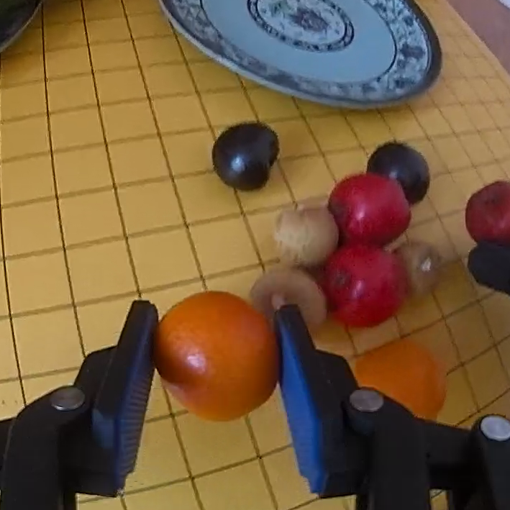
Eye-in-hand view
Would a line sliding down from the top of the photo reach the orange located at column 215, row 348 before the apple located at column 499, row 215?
No

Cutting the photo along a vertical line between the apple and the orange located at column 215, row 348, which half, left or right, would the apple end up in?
Right

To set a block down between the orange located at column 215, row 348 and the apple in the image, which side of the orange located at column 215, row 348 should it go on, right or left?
Right

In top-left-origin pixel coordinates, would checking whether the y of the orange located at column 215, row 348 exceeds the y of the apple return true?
Yes

